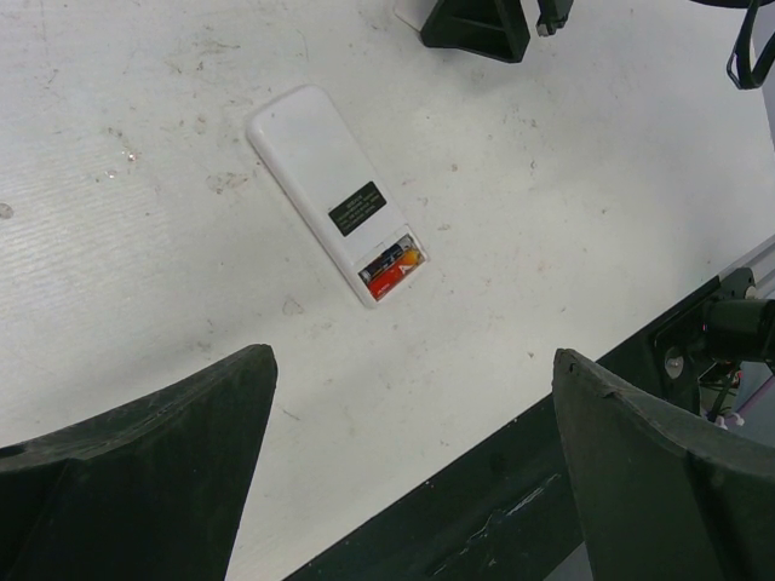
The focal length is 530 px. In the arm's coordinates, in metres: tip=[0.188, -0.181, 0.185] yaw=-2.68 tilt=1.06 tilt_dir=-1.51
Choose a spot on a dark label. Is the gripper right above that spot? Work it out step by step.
Dark label: pixel (363, 202)
Spot straight below the gripper: (248, 338)
Offset right in the image ~ 0.062 m
Offset up in the image ~ 0.082 m
Image right, in the arm's axes = (cos(yaw), sin(yaw)) = (cos(-2.68), sin(-2.68)) = (-0.895, -0.445)
Image up, in the arm's axes = (-sin(yaw), cos(yaw)) = (0.445, -0.895)
Move = offset right * image right + offset up * image up = 0.062 * (-0.895, -0.445) + 0.082 * (0.445, -0.895) = (-0.019, -0.101) m
Goal = tip + move = (0.188, -0.181) + (-0.019, -0.101) = (0.169, -0.282) m
Distance to move = sqrt((-0.019)**2 + (-0.101)**2) = 0.103 m
Lined up (within 0.02 m)? 0.103 >= 0.02, so no
